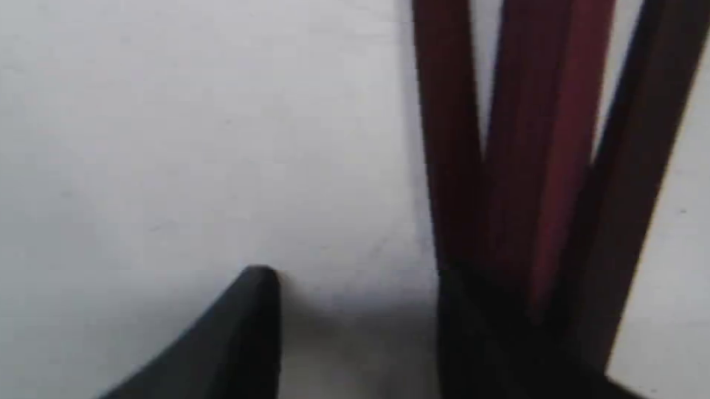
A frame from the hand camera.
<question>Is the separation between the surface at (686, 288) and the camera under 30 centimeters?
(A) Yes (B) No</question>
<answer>A</answer>
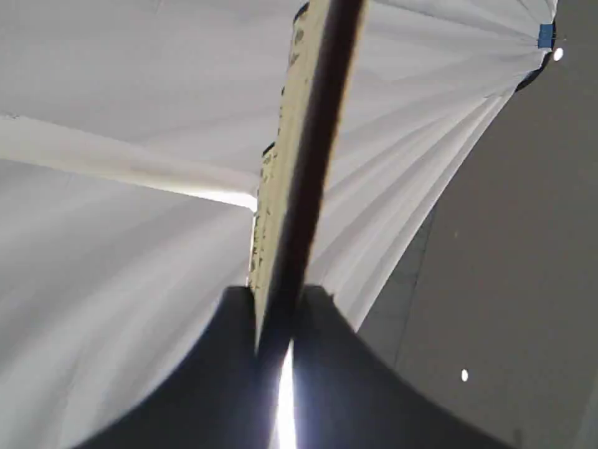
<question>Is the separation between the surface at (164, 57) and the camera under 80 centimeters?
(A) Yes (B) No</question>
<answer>B</answer>
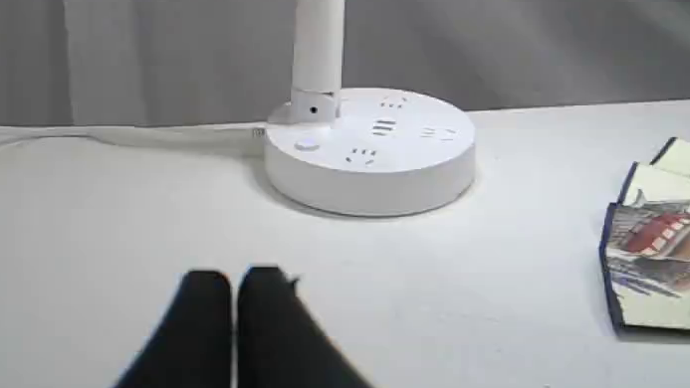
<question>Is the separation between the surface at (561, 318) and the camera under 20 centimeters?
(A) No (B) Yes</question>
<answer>A</answer>
